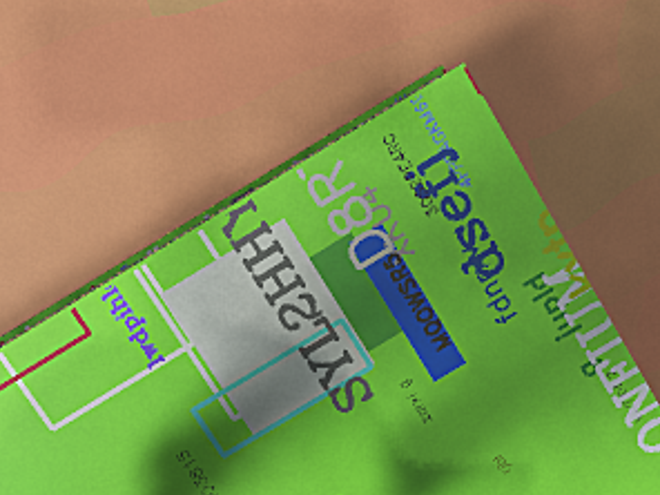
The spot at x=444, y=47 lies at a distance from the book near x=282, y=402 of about 0.081 m.
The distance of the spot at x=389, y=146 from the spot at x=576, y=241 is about 0.054 m.
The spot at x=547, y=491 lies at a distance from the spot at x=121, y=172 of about 0.111 m.
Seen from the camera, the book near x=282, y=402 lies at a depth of 0.160 m.
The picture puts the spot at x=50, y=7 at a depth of 0.158 m.
